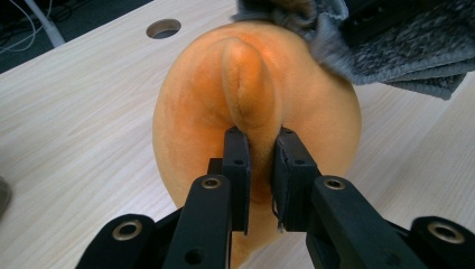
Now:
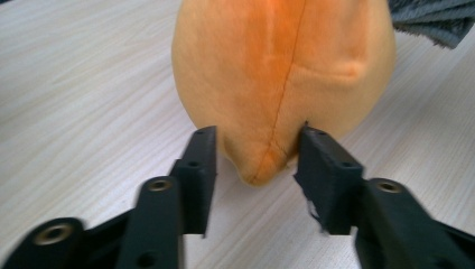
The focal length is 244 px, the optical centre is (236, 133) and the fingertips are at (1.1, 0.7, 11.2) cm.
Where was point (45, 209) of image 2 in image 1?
[56, 257]
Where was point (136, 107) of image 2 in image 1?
[138, 157]
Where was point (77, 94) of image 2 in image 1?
[89, 145]
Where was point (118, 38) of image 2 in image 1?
[126, 89]
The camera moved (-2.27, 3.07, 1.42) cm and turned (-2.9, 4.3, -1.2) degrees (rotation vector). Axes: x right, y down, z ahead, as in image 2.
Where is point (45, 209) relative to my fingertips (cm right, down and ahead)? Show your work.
In image 1: (56, 257)
Lens distortion: small
With the camera's turn undone = (56, 257) rotated by (2.9, -4.3, 1.2) degrees = (28, 245)
Disparity in y = 245 - 209 = 36 px
Pixels from centre = 245 - 133 = 112 px
Depth = (focal length × move down - pixels from centre × move ahead) / disparity = (244 × 3.07 - 112 × 1.42) / 36 = (749.08 - 159.04) / 36 = 590.04 / 36 = 16.4 cm
Right of the camera ≈ -13.0 cm
Down from the camera ≈ 5.1 cm
From the fingertips = (right, down, depth) - fingertips = (-13.0, 5.1, 16.4) - (1.1, 0.7, 11.2) = (-14.1, 4.4, 5.2) cm
Between the fingers? no
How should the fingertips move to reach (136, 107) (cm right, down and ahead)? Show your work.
In image 1: (138, 157)
Lens distortion: small
With the camera's turn undone = (138, 157) rotated by (2.9, -4.3, 1.2) degrees = (116, 143)
Disparity in y = 143 - 107 = 36 px
Pixels from centre = 143 - 133 = 10 px
Depth = (focal length × move down - pixels from centre × move ahead) / disparity = (244 × 3.07 - 10 × 1.42) / 36 = (749.08 - 14.2) / 36 = 734.88 / 36 = 20.4 cm
Right of the camera ≈ -8.5 cm
Down from the camera ≈ -2.3 cm
From the fingertips = (right, down, depth) - fingertips = (-8.5, -2.3, 20.4) - (1.1, 0.7, 11.2) = (-9.6, -3.0, 9.2) cm
Between the fingers? no
